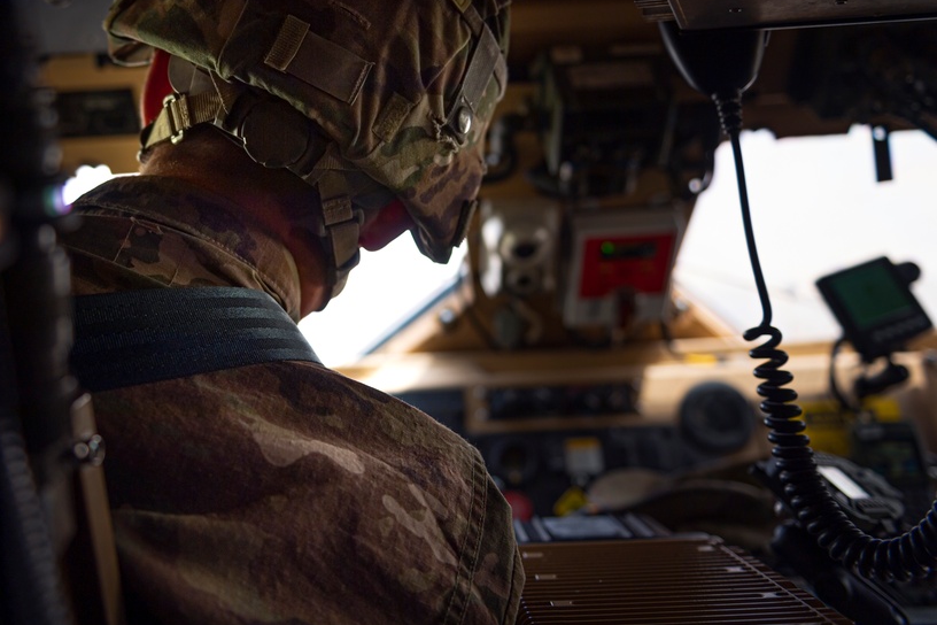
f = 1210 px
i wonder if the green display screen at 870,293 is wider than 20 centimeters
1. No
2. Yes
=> 1
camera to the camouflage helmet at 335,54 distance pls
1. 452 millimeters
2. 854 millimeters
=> 2
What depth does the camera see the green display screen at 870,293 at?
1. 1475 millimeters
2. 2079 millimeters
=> 1
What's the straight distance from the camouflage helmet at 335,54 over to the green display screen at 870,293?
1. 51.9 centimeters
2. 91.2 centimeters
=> 2
